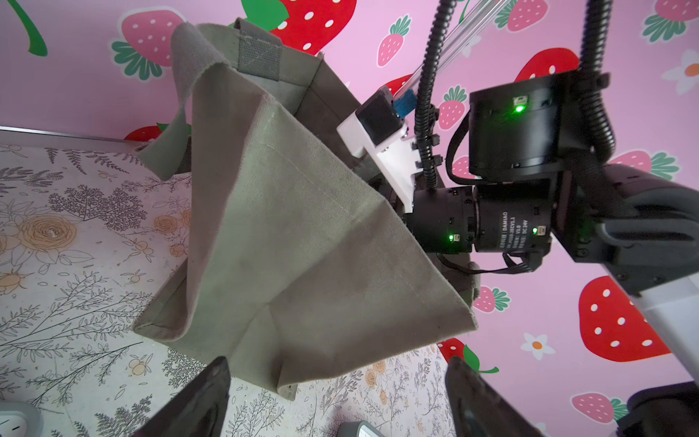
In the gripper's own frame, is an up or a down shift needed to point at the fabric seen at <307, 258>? Down
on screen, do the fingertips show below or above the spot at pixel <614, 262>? Below
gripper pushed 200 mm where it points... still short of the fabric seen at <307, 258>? Nope
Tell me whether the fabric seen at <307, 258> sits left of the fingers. Yep
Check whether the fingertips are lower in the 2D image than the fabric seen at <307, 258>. Yep
